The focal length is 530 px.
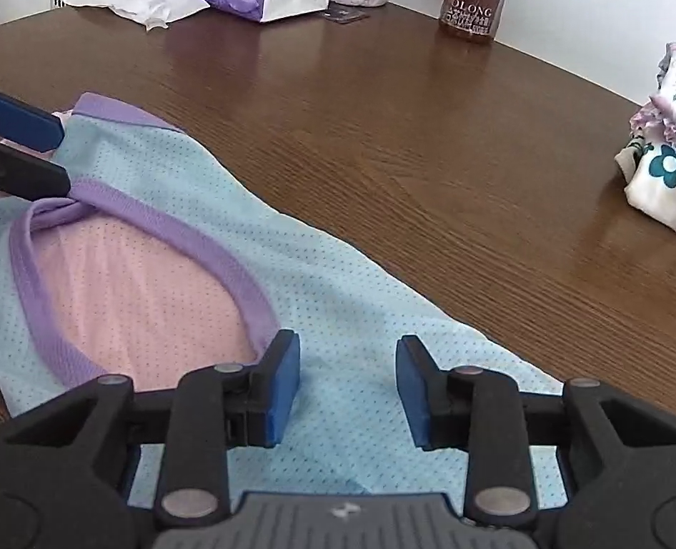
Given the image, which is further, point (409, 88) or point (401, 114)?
point (409, 88)

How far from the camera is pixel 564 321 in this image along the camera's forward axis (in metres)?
0.22

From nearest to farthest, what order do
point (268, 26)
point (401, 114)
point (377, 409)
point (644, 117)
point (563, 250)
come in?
1. point (377, 409)
2. point (563, 250)
3. point (644, 117)
4. point (401, 114)
5. point (268, 26)

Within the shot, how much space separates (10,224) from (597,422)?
0.21 metres

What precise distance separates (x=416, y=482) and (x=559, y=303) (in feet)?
0.40

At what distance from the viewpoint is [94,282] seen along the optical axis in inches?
7.29

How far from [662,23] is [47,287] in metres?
0.56

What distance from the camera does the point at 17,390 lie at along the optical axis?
0.463 feet

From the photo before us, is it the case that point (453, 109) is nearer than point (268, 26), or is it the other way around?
point (453, 109)

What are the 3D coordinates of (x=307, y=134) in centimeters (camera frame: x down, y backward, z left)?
(-8.1, -30.0, 1.8)

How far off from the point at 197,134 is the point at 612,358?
238 mm

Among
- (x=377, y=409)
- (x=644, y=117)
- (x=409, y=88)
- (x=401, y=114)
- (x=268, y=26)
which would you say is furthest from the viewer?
(x=268, y=26)

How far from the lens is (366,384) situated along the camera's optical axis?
166 mm

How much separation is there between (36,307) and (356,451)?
118 mm

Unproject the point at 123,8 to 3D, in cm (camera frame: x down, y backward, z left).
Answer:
(-23.4, -41.0, 19.6)

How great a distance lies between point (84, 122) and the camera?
0.724ft

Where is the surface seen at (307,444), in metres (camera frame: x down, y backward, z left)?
(0.048, -0.144, 0.009)

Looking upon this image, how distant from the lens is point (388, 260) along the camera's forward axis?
0.23m

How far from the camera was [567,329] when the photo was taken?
214 millimetres

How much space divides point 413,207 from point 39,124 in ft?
0.60

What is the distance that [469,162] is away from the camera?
307mm

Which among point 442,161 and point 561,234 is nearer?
point 561,234

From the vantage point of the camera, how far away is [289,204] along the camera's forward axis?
24.8cm
